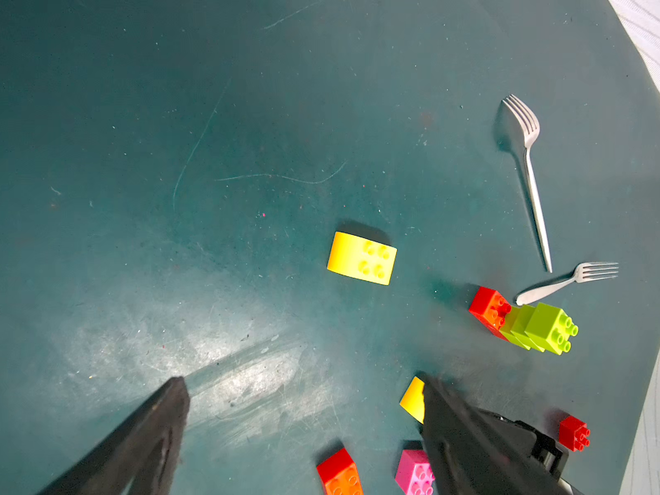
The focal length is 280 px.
[request] What's the distance to pixel (575, 105) from the camera position?
[reply] 38.8 cm.
[request] Say which is more distant from the camera: pixel (148, 157) or pixel (534, 112).
[reply] Pixel (534, 112).
[request] depth of pixel (497, 397)
[reply] 38.0 cm.
[request] Give me the direct distance from pixel (165, 18) to pixel (218, 57).
[reply] 3.6 cm.
